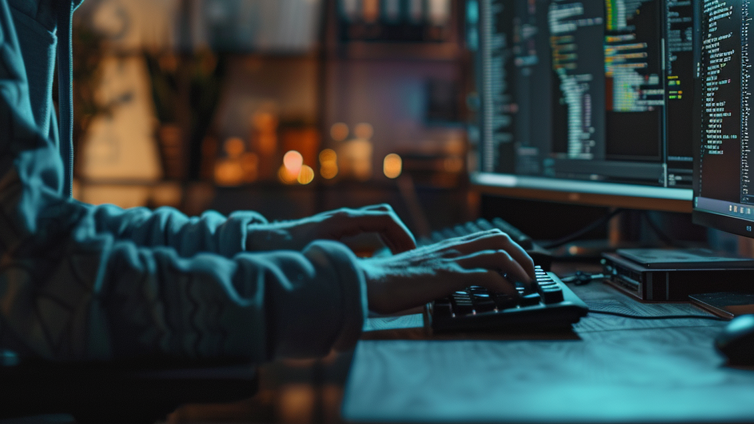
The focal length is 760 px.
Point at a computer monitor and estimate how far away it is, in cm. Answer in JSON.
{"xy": [586, 69], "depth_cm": 116.3}
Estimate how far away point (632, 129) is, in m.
1.09
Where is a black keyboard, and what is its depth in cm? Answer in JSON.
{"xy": [509, 308], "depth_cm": 74.1}
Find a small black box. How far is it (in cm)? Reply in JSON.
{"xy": [681, 280], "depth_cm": 89.3}
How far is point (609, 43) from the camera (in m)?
1.13
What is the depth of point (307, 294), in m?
0.65
